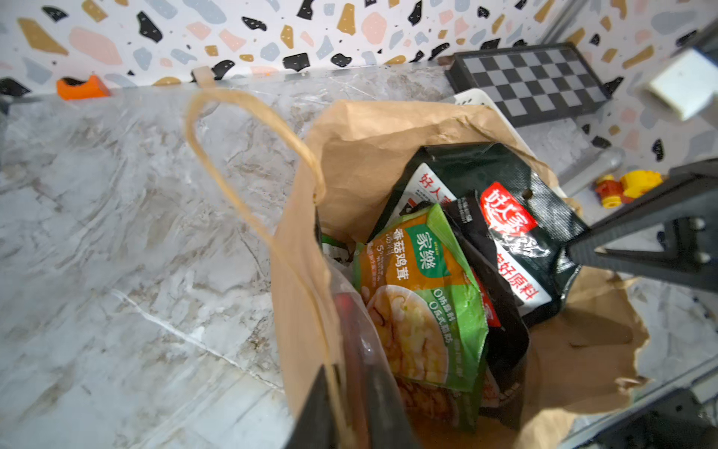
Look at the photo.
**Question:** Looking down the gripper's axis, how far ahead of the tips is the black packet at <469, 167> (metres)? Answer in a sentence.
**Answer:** The axial distance from the jaws to the black packet at <469, 167> is 0.133 m.

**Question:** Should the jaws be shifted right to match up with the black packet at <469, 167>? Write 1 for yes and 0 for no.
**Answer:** 1

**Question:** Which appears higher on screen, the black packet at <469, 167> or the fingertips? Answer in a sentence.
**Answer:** In the picture, the black packet at <469, 167> appears higher than the fingertips.

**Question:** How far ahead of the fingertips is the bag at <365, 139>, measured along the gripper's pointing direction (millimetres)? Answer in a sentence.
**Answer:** The approach-axis offset between the TCP and the bag at <365, 139> is 113 mm.

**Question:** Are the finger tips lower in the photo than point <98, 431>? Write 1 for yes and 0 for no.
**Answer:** 0.

